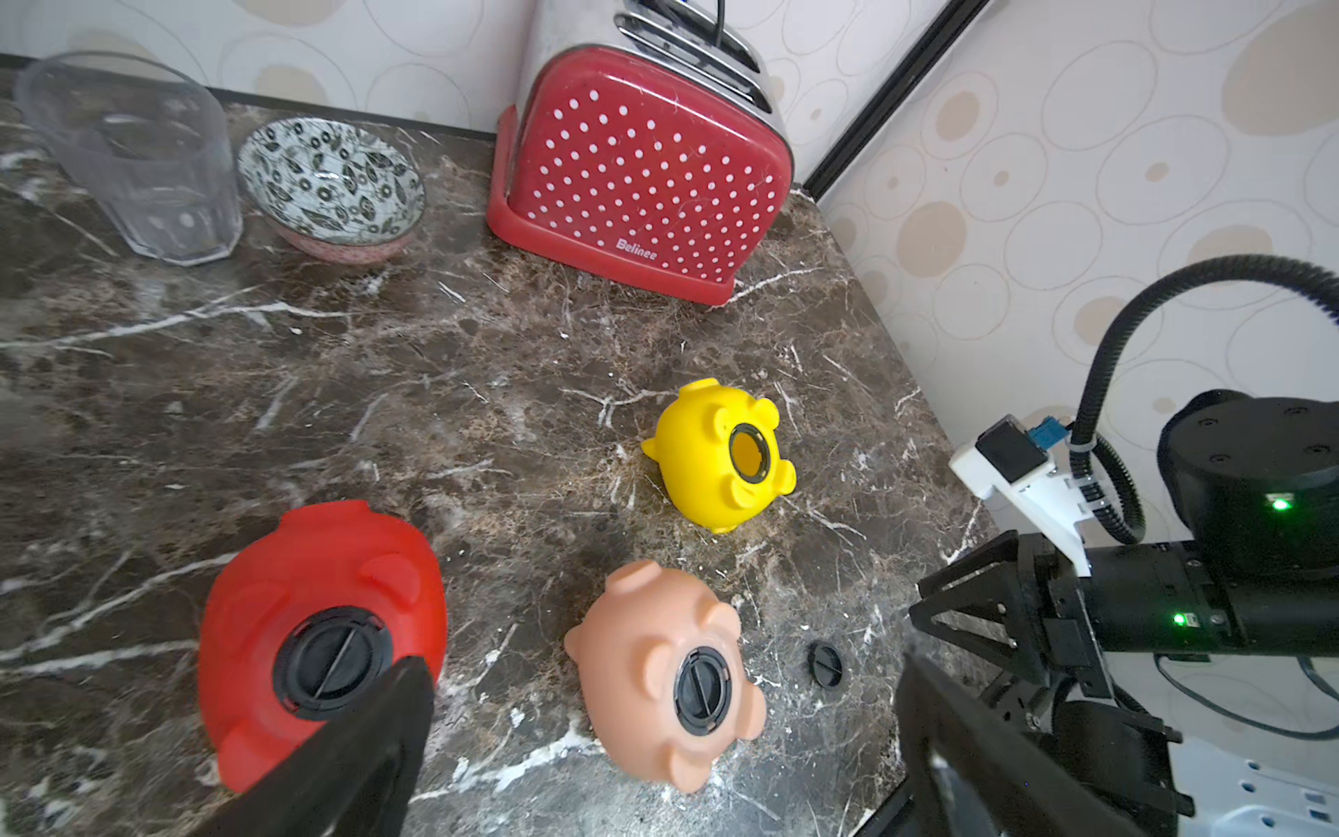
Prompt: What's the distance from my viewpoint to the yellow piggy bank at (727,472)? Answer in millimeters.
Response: I'd estimate 357 mm.

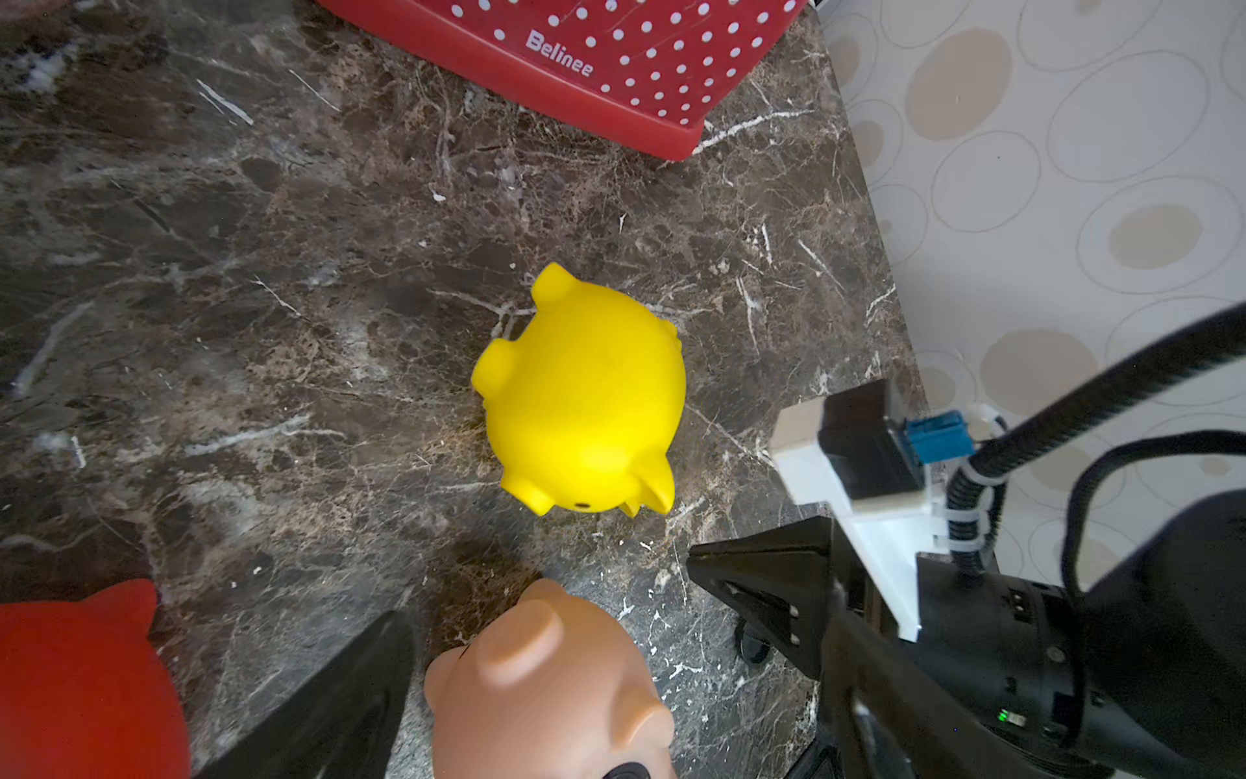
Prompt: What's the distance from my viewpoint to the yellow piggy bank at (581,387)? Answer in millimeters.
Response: I'd estimate 210 mm.

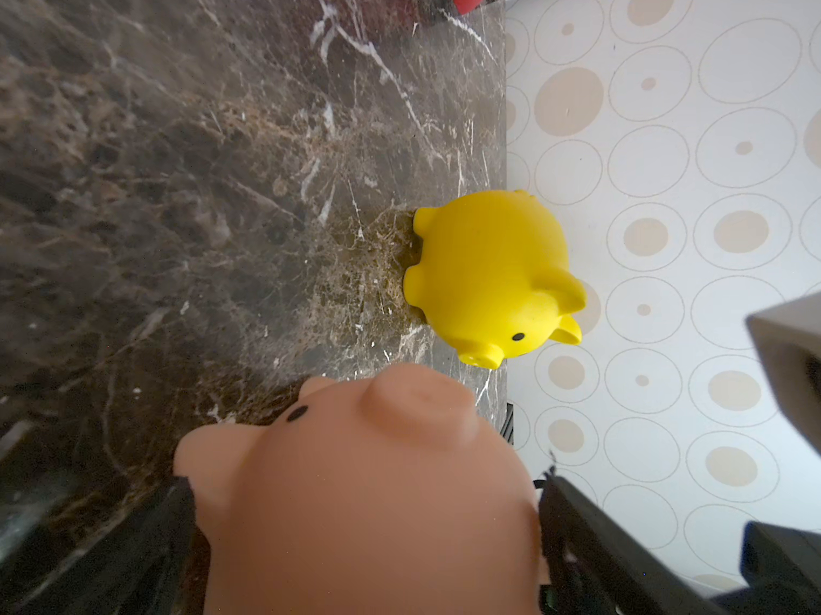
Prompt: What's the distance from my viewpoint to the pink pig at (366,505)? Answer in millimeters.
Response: I'd estimate 79 mm.

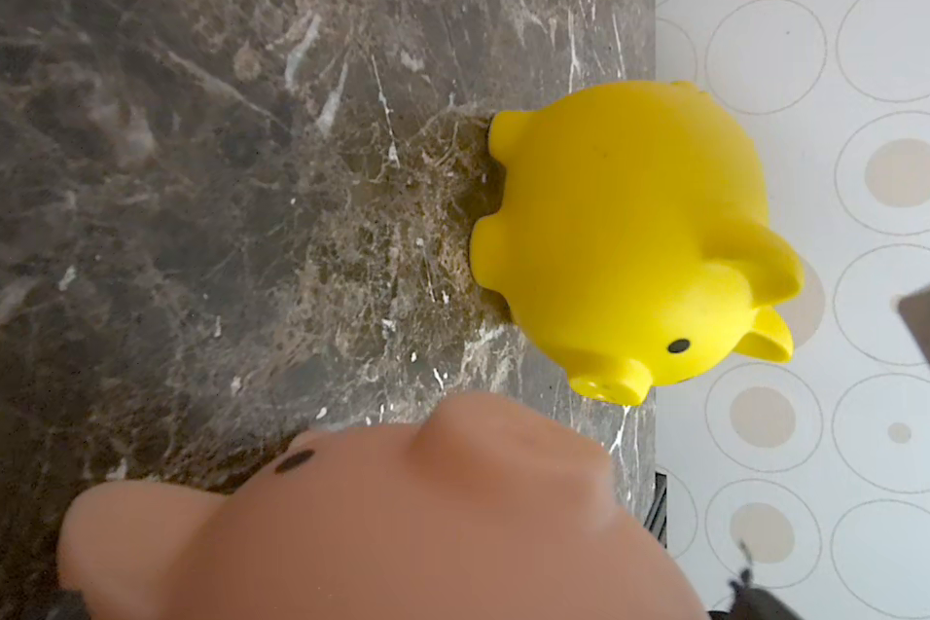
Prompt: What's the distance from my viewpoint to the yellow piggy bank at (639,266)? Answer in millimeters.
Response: I'd estimate 218 mm.

